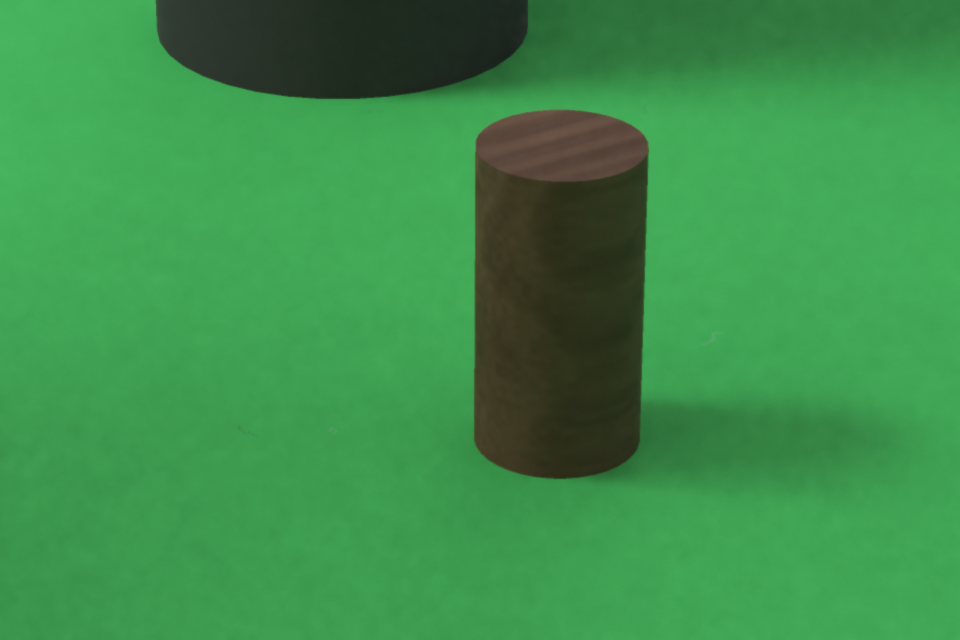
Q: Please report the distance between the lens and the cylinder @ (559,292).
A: 59.5cm
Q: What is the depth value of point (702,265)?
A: 69.0cm
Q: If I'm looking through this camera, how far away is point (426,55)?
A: 76.4cm
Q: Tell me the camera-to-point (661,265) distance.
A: 69.0cm
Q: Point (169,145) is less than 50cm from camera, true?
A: No
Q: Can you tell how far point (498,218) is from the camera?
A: 59.4cm
